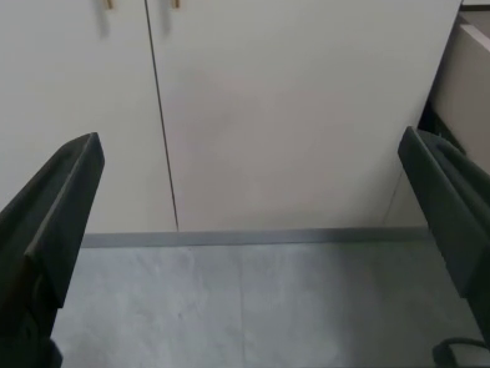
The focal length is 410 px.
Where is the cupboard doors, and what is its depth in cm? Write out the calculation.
Location: (198, 70)
Edge pixels: (160, 81), (430, 81)
Size in the image = 430 - 160 = 270 px
True size: about 38.4 cm
Depth = focal length * true size / size in the image = 410 * 38.4 / 270 = 58.3 cm
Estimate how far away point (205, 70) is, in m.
0.553
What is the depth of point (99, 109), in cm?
58.9
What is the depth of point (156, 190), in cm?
70.0
